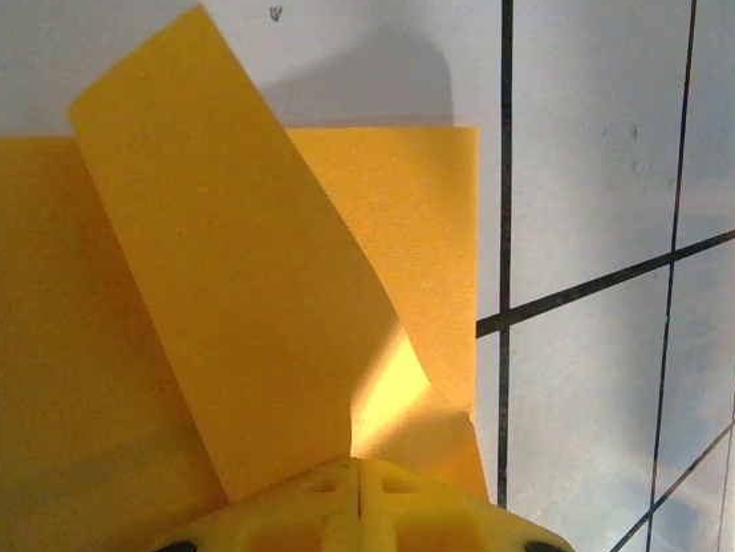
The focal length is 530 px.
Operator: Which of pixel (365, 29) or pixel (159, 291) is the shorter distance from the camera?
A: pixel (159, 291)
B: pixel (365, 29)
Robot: A
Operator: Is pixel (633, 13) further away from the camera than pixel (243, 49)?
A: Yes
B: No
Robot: A
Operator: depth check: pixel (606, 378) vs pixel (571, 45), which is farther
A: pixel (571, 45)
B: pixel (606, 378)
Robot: B
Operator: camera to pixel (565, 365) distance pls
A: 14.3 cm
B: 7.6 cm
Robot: A
